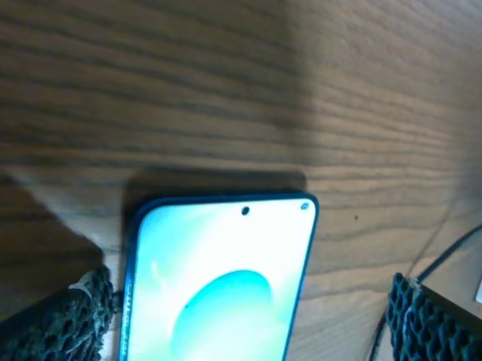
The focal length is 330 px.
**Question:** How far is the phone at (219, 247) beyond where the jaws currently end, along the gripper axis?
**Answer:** 1.7 centimetres.

